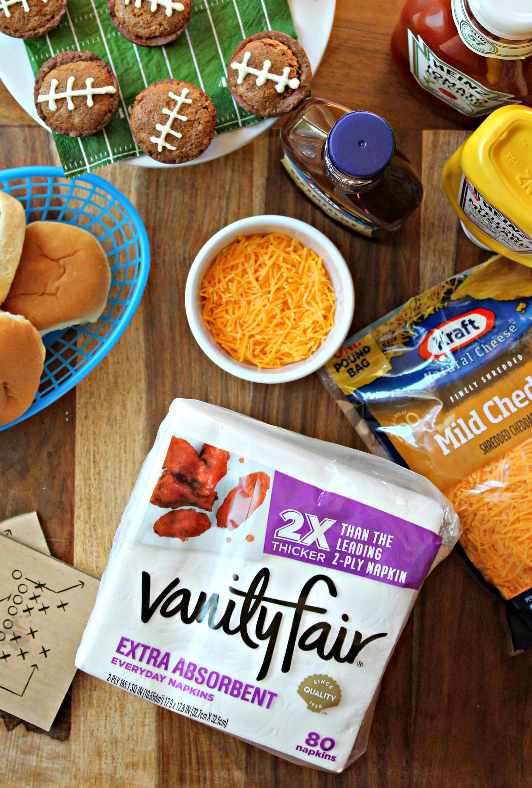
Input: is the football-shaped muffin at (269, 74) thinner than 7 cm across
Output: yes
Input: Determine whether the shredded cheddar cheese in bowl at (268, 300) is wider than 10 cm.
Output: no
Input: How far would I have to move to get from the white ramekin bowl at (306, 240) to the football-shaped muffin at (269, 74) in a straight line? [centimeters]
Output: approx. 9.4 cm
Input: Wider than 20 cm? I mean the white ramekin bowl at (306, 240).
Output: no
